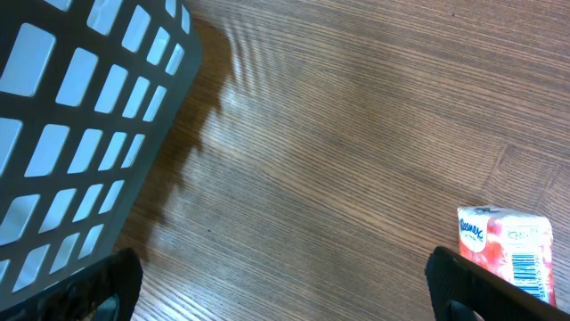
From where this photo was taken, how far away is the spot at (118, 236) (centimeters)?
26.1 cm
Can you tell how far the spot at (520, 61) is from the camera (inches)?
8.3 in
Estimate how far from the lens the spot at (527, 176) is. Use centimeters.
20.8 cm
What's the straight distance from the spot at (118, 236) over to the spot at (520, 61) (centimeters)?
35.8 cm
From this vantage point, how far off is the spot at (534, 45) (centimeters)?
21.0 cm
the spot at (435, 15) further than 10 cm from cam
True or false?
True
